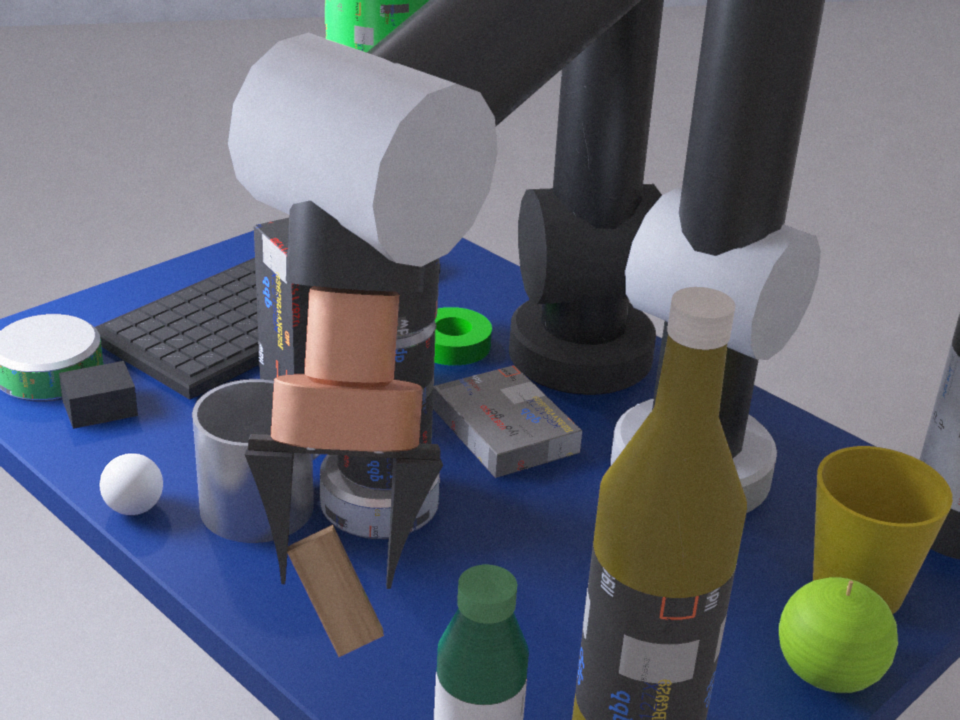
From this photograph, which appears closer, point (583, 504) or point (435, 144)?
point (435, 144)

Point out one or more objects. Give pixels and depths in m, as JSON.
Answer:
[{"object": "can", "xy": [45, 354], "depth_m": 1.065}, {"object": "bottle", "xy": [482, 651], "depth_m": 0.688}]

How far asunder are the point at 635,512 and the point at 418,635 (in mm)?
249

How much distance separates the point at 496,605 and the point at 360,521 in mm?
276

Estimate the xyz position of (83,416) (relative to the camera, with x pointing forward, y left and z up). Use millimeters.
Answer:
(1041, 304, -43)

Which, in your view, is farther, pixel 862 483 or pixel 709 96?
pixel 862 483

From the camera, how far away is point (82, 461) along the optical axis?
1.008 metres

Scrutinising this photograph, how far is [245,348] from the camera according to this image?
3.684ft

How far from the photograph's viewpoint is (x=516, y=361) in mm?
1139

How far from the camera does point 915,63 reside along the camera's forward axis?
3722mm

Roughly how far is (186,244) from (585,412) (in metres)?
1.667

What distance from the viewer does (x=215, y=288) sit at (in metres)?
1.206

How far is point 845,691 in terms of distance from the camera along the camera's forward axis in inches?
32.50

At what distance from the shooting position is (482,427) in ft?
3.386

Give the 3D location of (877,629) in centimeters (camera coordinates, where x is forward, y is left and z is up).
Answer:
(81.2, -23.8, -16.1)

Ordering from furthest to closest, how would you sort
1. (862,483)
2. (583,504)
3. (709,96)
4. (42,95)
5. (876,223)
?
(42,95)
(876,223)
(583,504)
(862,483)
(709,96)

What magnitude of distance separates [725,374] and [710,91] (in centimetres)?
20.3

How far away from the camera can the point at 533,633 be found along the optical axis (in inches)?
34.49
